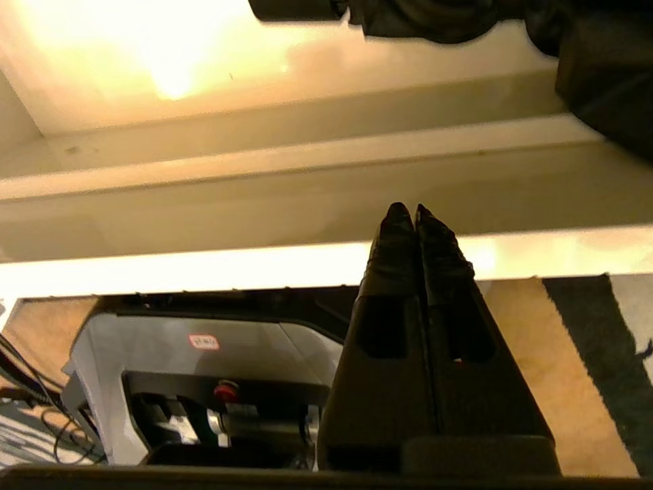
(1) Depth reading at the point at (143, 39)? Tell me briefly.
Solution: It's roughly 257 mm from the lens.
(2) Guess how far the point at (257, 304) is from the lens. Tell me briefly.
Solution: About 455 mm.
(3) What's the depth to the point at (590, 180)? Tell me briefly.
Solution: I'd estimate 149 mm.
(4) the depth at the point at (597, 316)? Tell me briefly.
Solution: The camera is 615 mm from the point at (597, 316).
(5) How far away does the point at (554, 373) sit from the point where this was shot? Tell me briefly.
Solution: Depth: 700 mm.
(6) What's the additional depth of the point at (215, 342) compared with the point at (140, 92)? Tell me briefly.
Solution: 201 mm.
